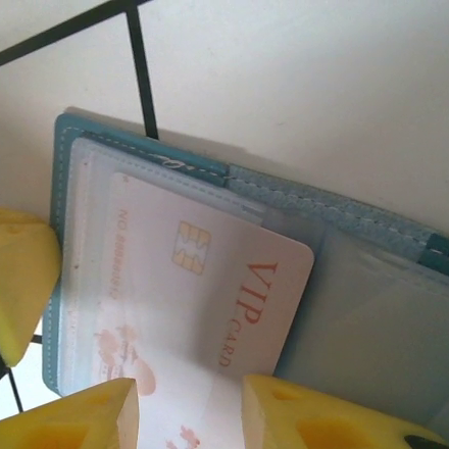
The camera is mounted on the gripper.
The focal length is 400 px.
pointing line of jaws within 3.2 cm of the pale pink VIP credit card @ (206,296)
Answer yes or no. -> Yes
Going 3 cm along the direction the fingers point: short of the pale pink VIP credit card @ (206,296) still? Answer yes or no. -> No
